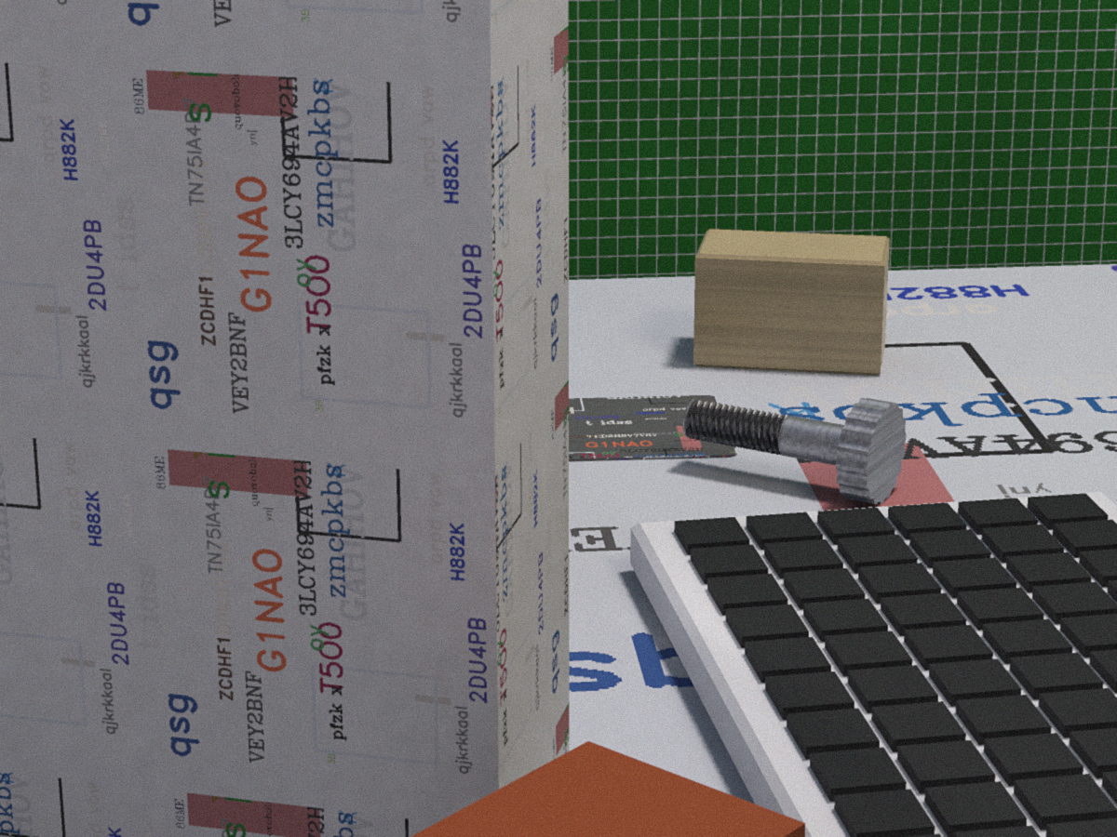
How far into the scene is the block located at x=791, y=301, counting from the camera?
A: 126.9 cm B: 82.2 cm
-> B
Straight-line distance, the surface at x=435, y=179 to the bolt located at x=847, y=446?
A: 47.8 cm B: 27.7 cm
-> B
How far is the bolt located at x=847, y=446 from me, looking through this camera?
A: 45.7 cm B: 29.5 cm C: 70.8 cm D: 19.0 cm
-> C
i need the depth for the surface at x=396, y=374
A: 30.6 cm B: 46.9 cm C: 72.0 cm D: 110.5 cm
-> B
Okay, how far behind the surface at x=435, y=179 does the surface at x=823, y=728 sit?
A: 6.6 cm B: 9.6 cm C: 13.9 cm
-> B
I want to know how far the surface at x=1007, y=52 is from the camera.
A: 118.0 cm B: 193.0 cm
-> A
What's the as-the-crow-flies distance from the block located at x=791, y=301 to the surface at x=823, y=728?
A: 16.4 cm B: 29.1 cm
-> B
